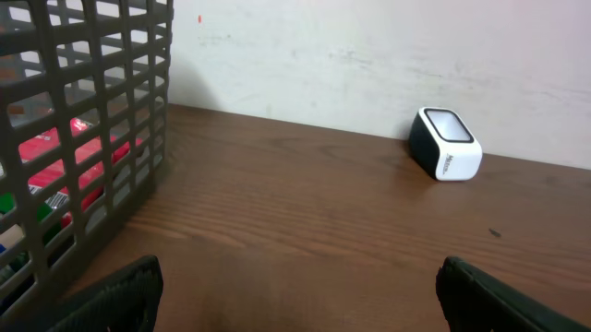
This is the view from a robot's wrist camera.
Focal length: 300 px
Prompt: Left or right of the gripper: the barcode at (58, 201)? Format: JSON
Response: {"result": "left"}

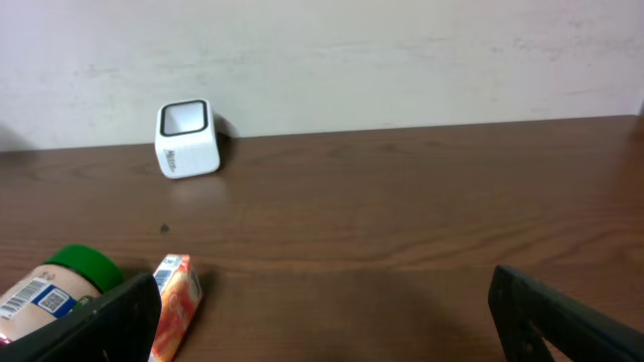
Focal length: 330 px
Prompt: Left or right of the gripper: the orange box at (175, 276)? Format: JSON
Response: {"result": "left"}

